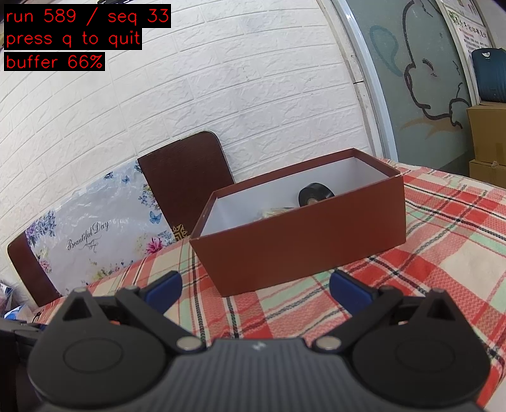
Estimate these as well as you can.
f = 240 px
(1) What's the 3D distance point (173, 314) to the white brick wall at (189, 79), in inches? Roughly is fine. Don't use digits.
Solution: Twenty-two inches
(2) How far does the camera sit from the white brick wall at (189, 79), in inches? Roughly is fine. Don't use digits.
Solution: Twenty inches
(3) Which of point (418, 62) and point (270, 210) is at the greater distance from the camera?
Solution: Point (418, 62)
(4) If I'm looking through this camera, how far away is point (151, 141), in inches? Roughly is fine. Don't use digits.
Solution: Twenty-one inches
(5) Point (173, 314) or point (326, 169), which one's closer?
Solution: Point (173, 314)
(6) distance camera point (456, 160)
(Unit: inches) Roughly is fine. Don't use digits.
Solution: Thirty-three inches
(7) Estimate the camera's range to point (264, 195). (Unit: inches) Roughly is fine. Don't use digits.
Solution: Seventeen inches
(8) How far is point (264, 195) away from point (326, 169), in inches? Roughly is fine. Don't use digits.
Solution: Five inches
